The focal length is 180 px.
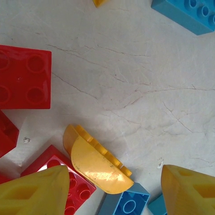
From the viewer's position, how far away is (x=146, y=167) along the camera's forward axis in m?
0.183

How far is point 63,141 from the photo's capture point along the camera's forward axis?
0.140 meters

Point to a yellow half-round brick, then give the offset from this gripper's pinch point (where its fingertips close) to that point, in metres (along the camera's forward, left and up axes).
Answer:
(99, 162), offset (0.031, 0.010, -0.003)

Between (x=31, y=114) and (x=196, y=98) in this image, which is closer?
(x=31, y=114)

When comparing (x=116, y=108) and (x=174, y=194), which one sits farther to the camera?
(x=116, y=108)

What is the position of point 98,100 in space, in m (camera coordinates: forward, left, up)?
(0.150, 0.008, 0.006)

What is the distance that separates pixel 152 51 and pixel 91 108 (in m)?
0.079

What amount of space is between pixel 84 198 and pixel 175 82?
137 millimetres

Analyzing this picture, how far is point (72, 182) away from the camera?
0.130 metres

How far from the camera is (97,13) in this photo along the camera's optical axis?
0.451 ft

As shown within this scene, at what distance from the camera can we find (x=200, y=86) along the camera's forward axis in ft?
0.635

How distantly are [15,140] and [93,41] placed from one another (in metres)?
0.090

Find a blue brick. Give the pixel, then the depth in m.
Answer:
(130, 204), 0.156 m

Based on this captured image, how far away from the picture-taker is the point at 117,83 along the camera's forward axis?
0.505ft

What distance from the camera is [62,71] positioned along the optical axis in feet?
0.442

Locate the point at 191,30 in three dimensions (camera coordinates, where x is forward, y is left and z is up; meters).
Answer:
(0.173, -0.085, 0.077)

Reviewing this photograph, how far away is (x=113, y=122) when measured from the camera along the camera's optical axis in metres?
0.159

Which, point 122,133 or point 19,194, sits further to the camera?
point 122,133

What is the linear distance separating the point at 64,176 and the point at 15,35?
98mm
